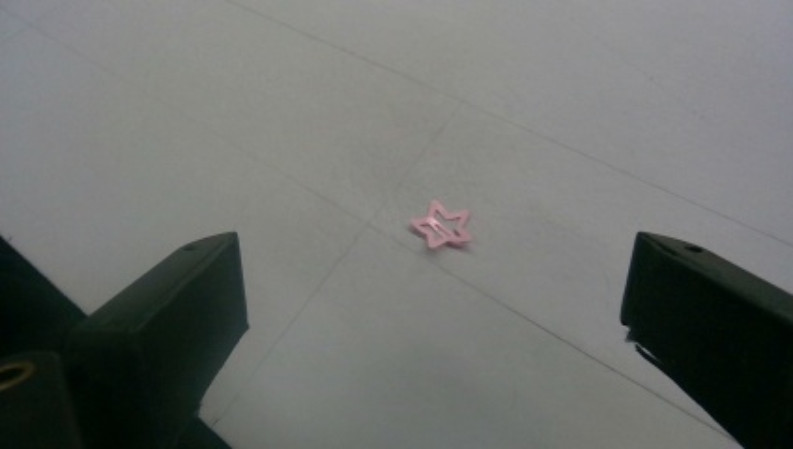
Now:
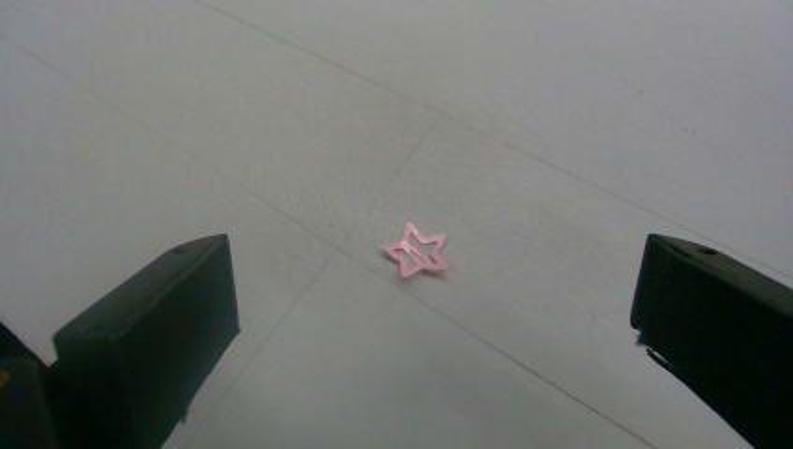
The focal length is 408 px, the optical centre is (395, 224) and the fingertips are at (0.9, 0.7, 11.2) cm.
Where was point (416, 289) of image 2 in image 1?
[441, 260]
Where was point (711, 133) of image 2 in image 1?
[719, 116]
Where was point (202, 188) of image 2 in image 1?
[239, 171]
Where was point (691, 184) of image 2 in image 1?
[700, 163]
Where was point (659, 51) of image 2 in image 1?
[668, 41]
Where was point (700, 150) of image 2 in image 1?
[708, 132]
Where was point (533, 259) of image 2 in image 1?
[552, 232]
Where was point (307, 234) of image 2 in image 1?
[339, 212]
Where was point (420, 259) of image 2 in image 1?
[445, 233]
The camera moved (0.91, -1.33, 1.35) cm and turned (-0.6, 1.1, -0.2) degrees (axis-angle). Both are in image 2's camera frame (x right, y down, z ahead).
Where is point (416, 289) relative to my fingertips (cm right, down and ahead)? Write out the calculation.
In image 1: (441, 260)
Lens distortion: small
Corrected for the turn = (441, 260) rotated by (0.6, -1.1, 0.2) degrees = (433, 256)
Disparity in y = 256 - 289 = -33 px
Pixels from centre = 256 - 224 = 32 px
Depth = (focal length * move down - pixels from centre * move ahead) / disparity = (408 * (-1.33) - 32 * 1.35) / (-33) = (-542.64 - 43.2) / (-33) = -585.84 / (-33) = 17.8 cm
Right of the camera = (x - centre x) * depth / focal length = (416 - 395) * 17.8 / 408 = 0.9 cm
Down from the camera = (y - centre y) * depth / focal length = (289 - 224) * 17.8 / 408 = 2.8 cm
From the fingertips = (right, down, depth) - fingertips = (0.9, 2.8, 17.8) - (0.9, 0.7, 11.2) = (0.0, 2.1, 6.6) cm
Would the fingertips close on that exact spot? no
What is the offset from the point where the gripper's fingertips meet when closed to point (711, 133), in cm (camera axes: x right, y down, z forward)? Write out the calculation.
In image 1: (719, 116)
Lens distortion: small
Corrected for the turn = (719, 116) rotated by (0.6, -1.1, 0.2) degrees = (708, 114)
Disparity in y = 114 - 133 = -19 px
Pixels from centre = 114 - 224 = -110 px
Depth = (focal length * move down - pixels from centre * move ahead) / disparity = (408 * (-1.33) - (-110) * 1.35) / (-19) = (-542.64 - (-148.5)) / (-19) = -394.14 / (-19) = 20.7 cm
Right of the camera ≈ 16.2 cm
Down from the camera ≈ -4.7 cm
From the fingertips = (right, down, depth) - fingertips = (16.2, -4.7, 20.7) - (0.9, 0.7, 11.2) = (15.3, -5.4, 9.5) cm
Would the fingertips close on that exact spot? no
